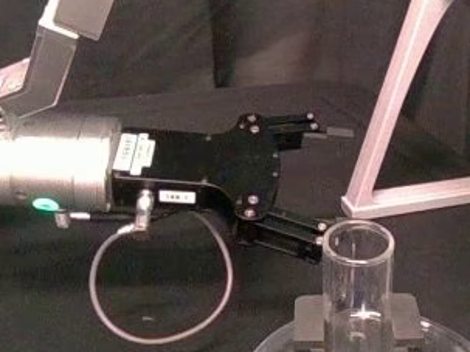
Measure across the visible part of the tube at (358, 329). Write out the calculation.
Physical size: about 1.5 cm
Edges: (324, 329), (390, 329)
Size in pixels = 390 - 324 = 66 px
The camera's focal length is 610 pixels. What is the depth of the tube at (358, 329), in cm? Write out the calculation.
Distance from the camera = focal length * physical size / size in pixels = 610 * 1.5 / 66 = 13.9 cm
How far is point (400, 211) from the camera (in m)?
0.550
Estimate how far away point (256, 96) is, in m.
0.799
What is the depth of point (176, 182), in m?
0.351
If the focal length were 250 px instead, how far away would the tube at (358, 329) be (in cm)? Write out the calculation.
Distance from the camera = focal length * physical size / size in pixels = 250 * 1.5 / 66 = 5.7 cm
